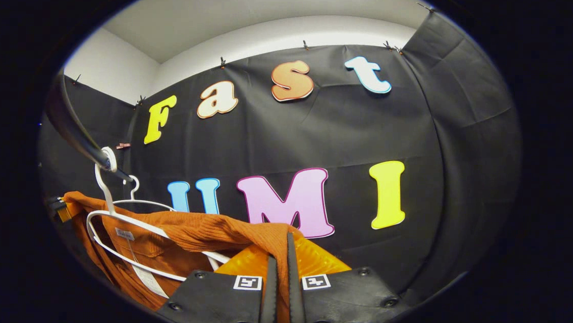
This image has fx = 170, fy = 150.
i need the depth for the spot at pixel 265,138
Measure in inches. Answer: 24.2in, roughly.
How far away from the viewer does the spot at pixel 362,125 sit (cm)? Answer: It's about 56.8cm away.
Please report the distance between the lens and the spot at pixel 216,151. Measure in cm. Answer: The camera is 63.4cm from the spot at pixel 216,151.
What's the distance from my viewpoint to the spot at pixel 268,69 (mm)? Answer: It's 674mm away.
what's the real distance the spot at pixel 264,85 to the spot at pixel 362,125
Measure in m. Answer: It comes to 0.473m.
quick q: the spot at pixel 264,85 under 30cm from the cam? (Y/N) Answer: N
